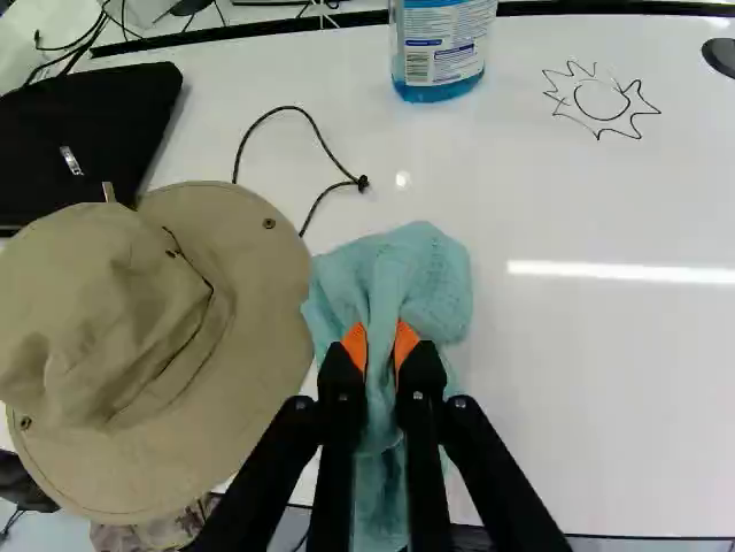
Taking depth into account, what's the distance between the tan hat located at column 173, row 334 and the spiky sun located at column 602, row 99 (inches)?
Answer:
19.8 inches.
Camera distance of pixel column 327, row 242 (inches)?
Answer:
11.3 inches.
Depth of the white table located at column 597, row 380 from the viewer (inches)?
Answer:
8.5 inches.
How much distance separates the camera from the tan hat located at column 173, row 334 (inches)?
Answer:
8.0 inches.
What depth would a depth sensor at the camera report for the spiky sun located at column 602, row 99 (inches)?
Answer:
12.5 inches.
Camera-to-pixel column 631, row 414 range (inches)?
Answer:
8.1 inches.
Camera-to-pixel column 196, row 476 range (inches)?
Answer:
8.3 inches.
